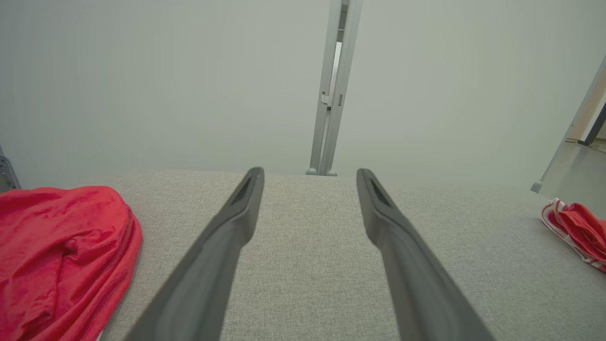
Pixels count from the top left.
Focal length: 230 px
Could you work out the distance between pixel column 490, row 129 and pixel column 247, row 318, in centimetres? I get 101.2cm.
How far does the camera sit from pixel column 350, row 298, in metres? Depth: 0.239m.
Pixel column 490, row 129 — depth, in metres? The depth is 0.840m.
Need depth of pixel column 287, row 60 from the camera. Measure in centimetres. Estimated at 67.1cm.
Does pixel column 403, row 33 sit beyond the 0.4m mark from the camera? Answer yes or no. Yes.
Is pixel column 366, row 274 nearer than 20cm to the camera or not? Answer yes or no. No.
